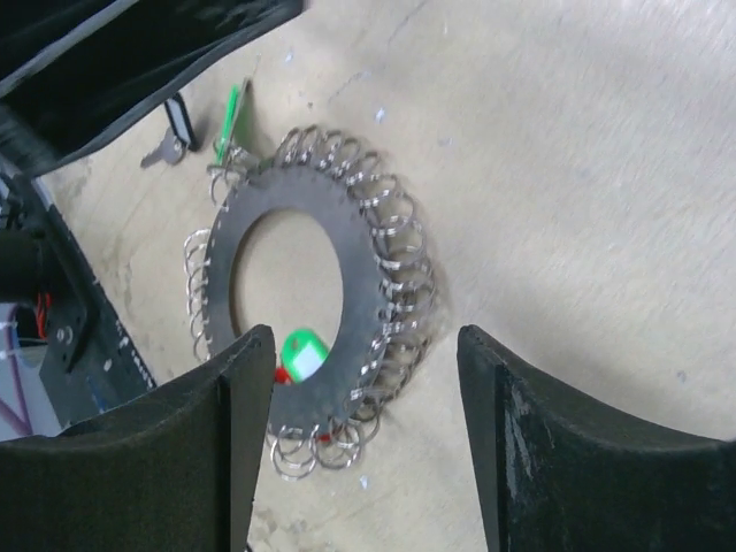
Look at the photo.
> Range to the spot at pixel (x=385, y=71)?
21.8 cm
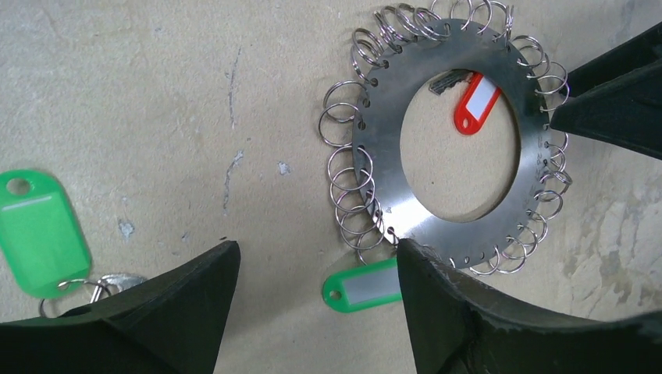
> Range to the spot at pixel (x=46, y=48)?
12.5 cm
